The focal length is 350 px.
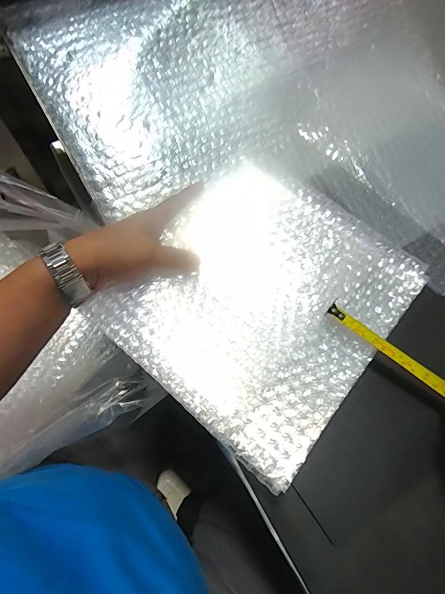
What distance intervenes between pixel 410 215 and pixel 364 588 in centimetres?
35.9

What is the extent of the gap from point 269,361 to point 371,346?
95 mm

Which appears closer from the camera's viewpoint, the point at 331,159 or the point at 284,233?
the point at 284,233

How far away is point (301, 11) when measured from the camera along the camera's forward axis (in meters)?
0.478

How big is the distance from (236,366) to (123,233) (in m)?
0.156

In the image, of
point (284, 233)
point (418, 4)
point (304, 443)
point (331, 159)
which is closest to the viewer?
point (304, 443)

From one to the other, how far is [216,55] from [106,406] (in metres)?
0.440

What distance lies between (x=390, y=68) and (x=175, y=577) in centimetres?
62.3

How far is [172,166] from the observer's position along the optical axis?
1.326ft

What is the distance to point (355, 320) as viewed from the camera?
0.323m

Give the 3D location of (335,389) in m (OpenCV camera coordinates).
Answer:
(0.095, 0.078, 0.296)

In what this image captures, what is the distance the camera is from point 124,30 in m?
0.409

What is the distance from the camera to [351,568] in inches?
10.44

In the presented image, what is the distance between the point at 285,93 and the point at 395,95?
0.471 ft

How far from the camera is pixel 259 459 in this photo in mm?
275

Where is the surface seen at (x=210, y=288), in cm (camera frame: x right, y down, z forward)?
(-1.2, -0.8, 33.7)

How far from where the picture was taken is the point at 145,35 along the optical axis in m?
0.414

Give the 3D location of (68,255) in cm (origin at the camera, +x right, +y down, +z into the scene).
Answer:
(-13.2, -3.5, 29.9)

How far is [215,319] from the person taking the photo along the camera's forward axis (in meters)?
0.323

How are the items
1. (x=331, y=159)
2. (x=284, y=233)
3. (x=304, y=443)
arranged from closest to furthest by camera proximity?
(x=304, y=443) < (x=284, y=233) < (x=331, y=159)

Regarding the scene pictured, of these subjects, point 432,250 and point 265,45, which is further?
point 265,45

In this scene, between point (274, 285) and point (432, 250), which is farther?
point (432, 250)

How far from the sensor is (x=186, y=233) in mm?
357
